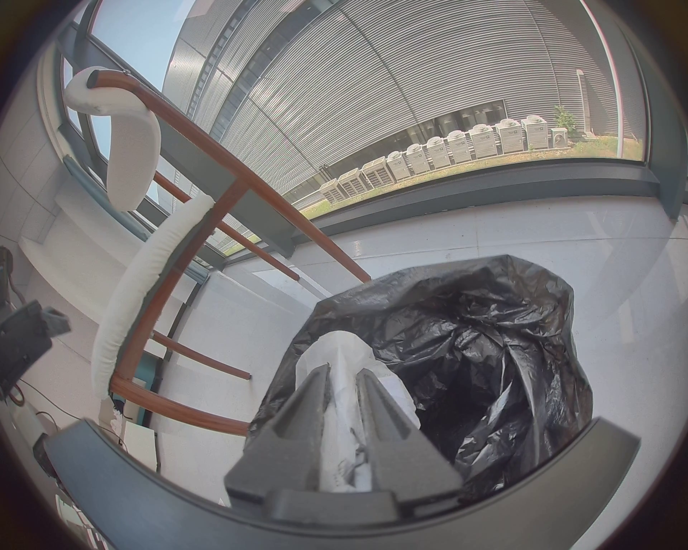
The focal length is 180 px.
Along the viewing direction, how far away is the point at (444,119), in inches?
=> Roughly 13.8 in.
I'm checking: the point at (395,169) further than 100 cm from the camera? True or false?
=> false
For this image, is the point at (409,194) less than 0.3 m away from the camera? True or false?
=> false
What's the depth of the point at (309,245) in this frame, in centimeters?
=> 85.5 cm or so.
